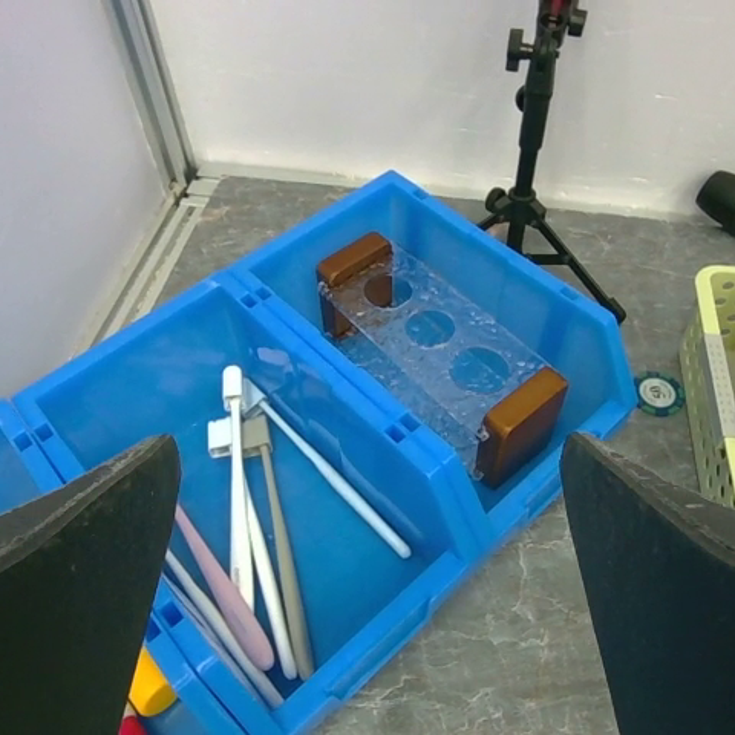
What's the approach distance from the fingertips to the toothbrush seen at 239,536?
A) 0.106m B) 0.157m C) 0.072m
A
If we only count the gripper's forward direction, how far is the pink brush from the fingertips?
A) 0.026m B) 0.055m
B
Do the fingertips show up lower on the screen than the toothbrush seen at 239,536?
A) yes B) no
B
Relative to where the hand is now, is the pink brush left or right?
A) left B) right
A
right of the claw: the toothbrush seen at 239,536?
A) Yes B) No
B
